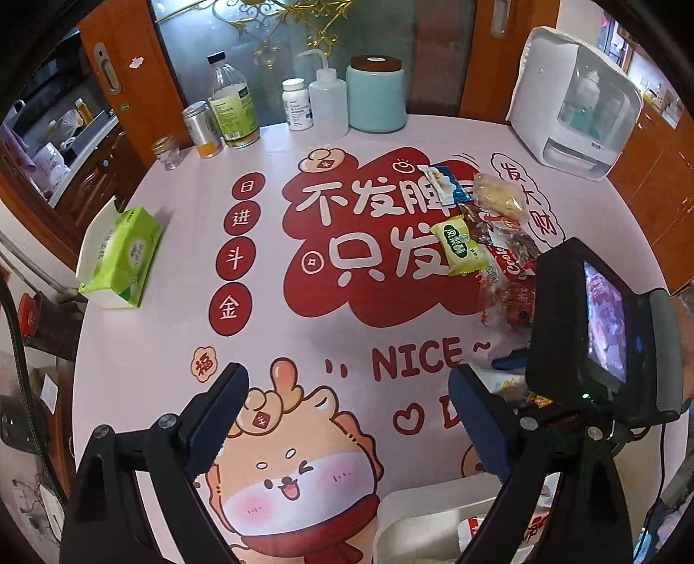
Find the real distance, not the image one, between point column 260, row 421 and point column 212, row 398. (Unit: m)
Looks like 0.164 metres.

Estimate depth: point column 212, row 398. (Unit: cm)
Its depth is about 8.3 centimetres.

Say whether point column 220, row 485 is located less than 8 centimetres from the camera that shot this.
no

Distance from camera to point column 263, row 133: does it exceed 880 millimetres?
no

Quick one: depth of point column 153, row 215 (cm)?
Estimated at 35.7 centimetres.

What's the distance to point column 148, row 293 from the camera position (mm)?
Roughly 288 millimetres from the viewpoint.

